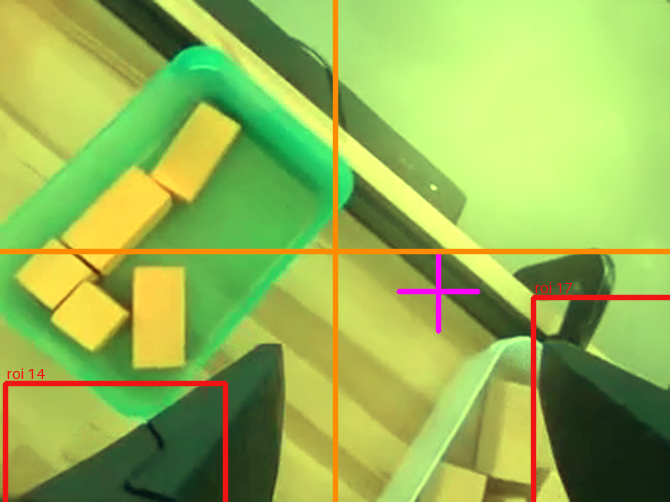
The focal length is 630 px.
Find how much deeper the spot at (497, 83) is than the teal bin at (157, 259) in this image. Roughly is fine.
117 centimetres.
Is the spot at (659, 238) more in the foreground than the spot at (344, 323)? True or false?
False.
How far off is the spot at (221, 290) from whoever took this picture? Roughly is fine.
41 centimetres.
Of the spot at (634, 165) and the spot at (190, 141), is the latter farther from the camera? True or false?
False.
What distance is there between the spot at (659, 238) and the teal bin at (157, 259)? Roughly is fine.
152 centimetres.
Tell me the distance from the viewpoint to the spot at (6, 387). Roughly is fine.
38 centimetres.
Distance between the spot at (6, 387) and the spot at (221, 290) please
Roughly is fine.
14 centimetres.
